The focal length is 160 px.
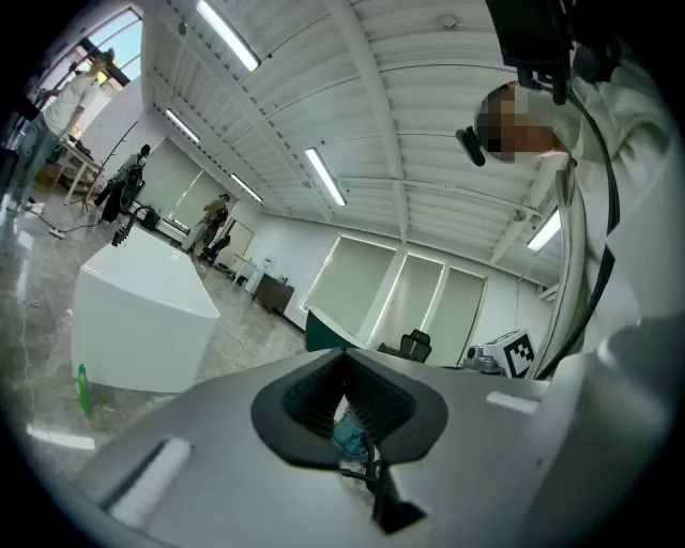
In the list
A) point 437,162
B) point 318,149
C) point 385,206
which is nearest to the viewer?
point 437,162

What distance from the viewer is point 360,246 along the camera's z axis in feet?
12.094

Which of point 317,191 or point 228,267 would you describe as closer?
point 317,191

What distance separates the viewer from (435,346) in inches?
96.03

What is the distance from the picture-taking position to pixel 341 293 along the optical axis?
3.398 meters

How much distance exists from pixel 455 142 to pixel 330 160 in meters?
1.791

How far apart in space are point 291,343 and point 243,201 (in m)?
5.091

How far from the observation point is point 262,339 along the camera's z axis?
203.2 cm

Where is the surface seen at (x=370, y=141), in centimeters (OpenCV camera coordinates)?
(36.8, -162.7, 167.5)

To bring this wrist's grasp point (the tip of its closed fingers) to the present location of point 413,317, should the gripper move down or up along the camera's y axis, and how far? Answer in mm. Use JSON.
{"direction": "down", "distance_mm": 774}

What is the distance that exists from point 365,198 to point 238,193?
451.5 centimetres

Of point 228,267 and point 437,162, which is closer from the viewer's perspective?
point 437,162

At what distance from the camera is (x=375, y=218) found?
127.76 inches

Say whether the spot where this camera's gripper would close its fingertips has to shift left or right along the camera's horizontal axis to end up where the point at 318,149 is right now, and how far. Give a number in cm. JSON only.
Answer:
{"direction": "left", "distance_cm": 36.2}

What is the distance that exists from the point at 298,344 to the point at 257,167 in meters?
4.024

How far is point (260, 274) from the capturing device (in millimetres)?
4179

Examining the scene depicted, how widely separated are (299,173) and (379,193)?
1.570 meters

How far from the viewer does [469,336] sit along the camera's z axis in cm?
224.2

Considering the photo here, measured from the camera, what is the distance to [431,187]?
189.0cm

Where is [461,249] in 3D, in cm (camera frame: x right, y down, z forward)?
(221.5, -41.3, 256.0)

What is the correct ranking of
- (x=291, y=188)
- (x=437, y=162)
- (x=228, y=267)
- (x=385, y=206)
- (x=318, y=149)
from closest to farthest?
(x=437, y=162), (x=318, y=149), (x=385, y=206), (x=291, y=188), (x=228, y=267)

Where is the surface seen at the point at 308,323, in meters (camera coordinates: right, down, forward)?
(-0.531, 0.844, 2.549)

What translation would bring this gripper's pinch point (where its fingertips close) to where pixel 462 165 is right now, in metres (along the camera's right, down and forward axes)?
(1.346, -1.248, 1.242)

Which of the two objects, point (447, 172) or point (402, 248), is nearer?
point (447, 172)

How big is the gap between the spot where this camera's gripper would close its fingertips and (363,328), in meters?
3.073

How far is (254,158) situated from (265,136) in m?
1.220

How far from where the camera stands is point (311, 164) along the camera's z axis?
2536 mm
